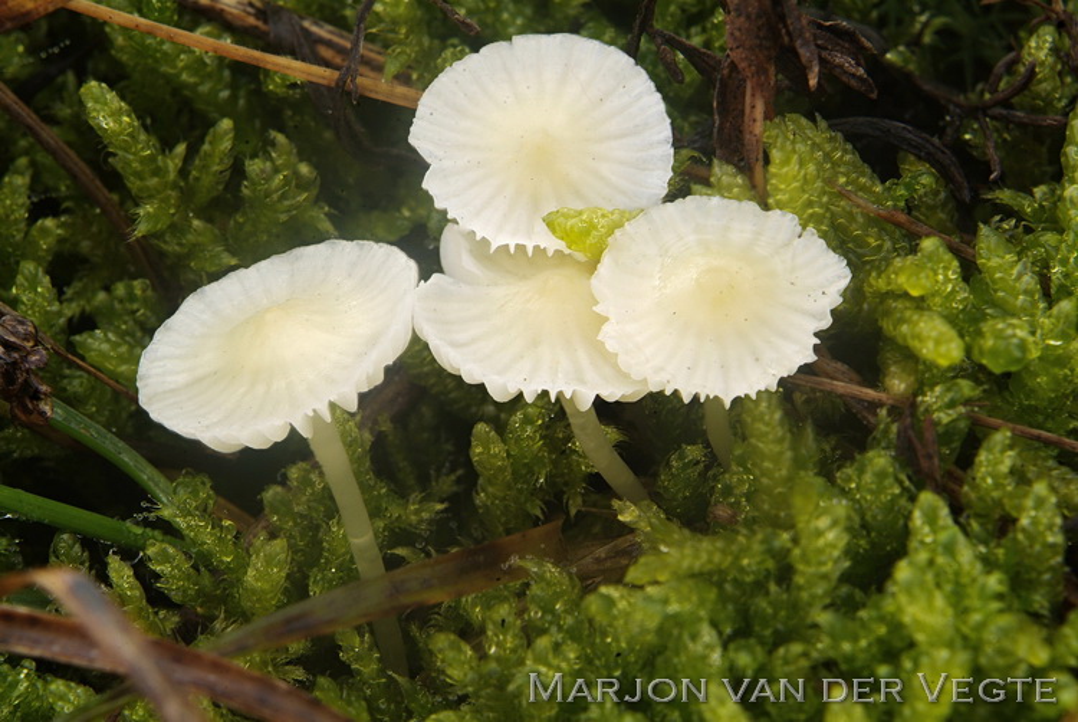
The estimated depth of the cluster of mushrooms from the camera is 0.062 meters.
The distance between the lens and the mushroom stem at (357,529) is 0.064 meters.
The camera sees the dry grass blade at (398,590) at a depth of 0.060 meters.
